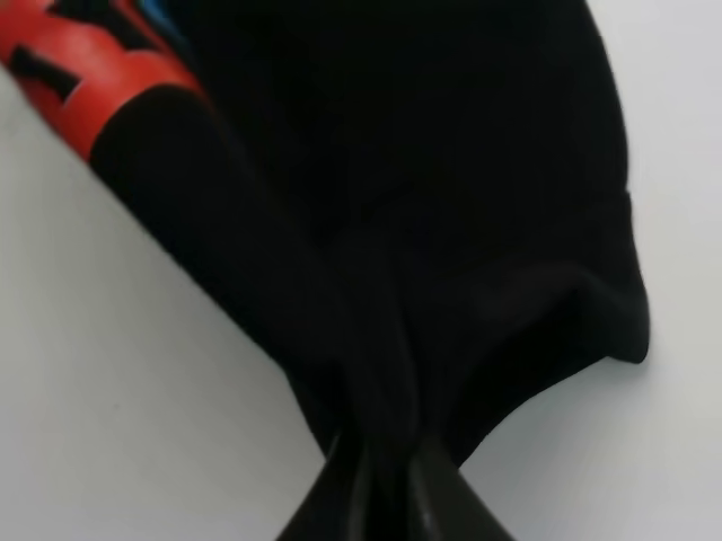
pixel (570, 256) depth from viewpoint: 11.7 in
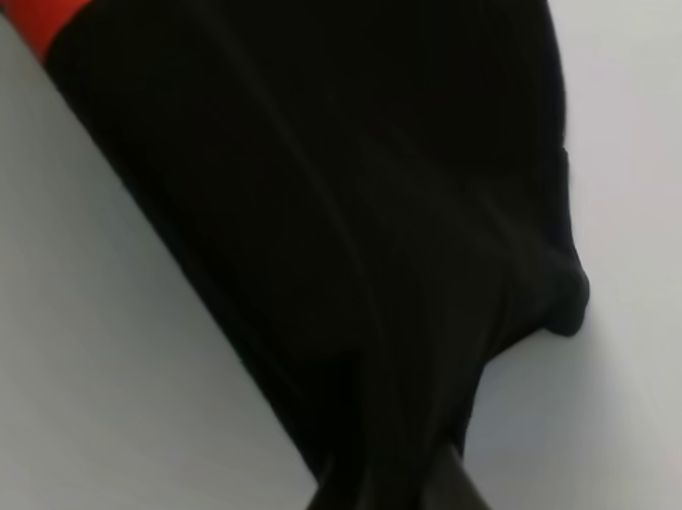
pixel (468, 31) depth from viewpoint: 12.7 in
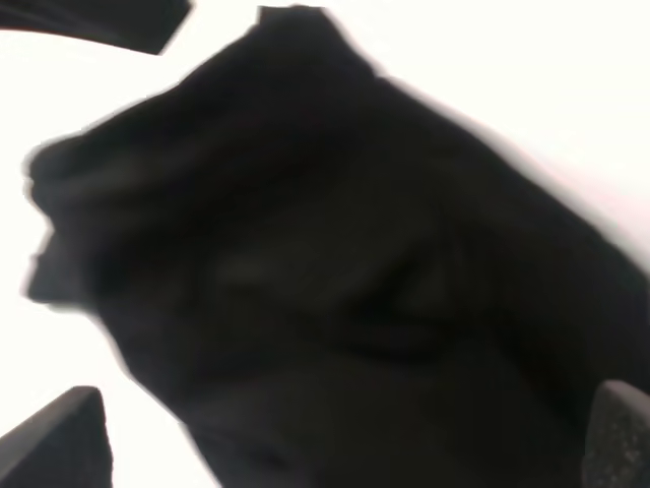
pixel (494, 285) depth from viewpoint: 8.9 in
